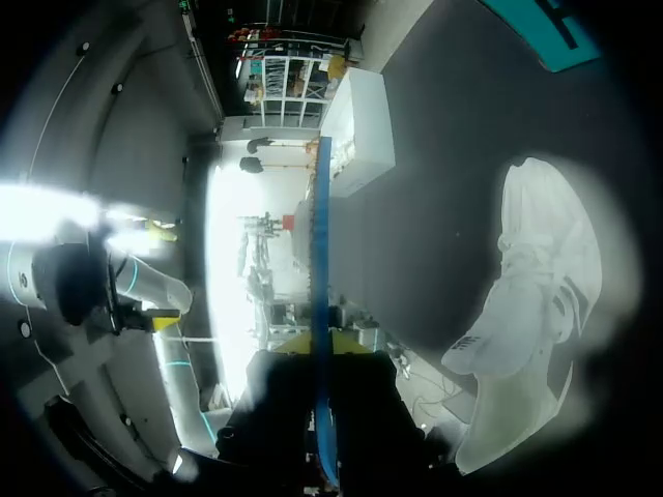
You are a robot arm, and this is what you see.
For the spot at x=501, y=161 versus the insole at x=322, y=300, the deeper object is the spot at x=501, y=161.
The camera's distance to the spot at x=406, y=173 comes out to 41 centimeters.
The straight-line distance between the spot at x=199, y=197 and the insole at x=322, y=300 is 525 centimeters.
